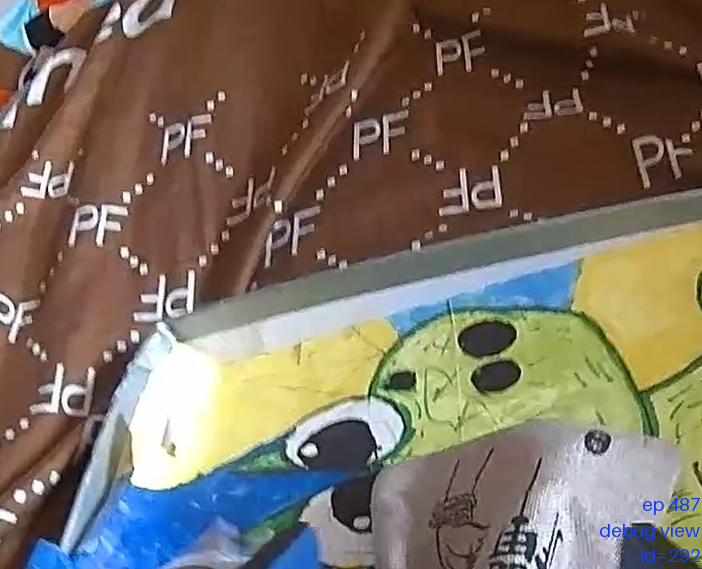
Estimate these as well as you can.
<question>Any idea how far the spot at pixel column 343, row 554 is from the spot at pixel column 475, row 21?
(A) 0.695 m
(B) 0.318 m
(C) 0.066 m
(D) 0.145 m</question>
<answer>(B)</answer>
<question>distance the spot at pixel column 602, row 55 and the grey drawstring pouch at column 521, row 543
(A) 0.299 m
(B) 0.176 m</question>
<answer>(A)</answer>
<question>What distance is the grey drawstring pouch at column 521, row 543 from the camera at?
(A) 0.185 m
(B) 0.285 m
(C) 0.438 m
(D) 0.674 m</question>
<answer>(A)</answer>
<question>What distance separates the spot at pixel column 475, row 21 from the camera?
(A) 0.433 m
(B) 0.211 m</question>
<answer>(A)</answer>
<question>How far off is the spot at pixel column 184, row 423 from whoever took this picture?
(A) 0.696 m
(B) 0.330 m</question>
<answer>(B)</answer>
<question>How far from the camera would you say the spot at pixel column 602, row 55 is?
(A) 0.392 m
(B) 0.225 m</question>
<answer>(A)</answer>
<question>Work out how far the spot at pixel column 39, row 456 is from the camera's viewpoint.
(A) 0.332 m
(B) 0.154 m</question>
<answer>(A)</answer>
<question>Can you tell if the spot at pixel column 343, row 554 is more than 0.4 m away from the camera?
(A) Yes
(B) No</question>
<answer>(B)</answer>
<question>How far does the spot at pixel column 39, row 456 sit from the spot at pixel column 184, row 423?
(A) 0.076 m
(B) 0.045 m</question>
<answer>(A)</answer>
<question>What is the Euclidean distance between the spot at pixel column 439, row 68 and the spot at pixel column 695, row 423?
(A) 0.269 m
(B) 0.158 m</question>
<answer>(A)</answer>
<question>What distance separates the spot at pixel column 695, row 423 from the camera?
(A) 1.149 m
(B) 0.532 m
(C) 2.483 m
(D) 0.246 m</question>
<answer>(D)</answer>
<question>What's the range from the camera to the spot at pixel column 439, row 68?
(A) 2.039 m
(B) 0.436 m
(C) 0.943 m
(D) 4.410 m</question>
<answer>(B)</answer>
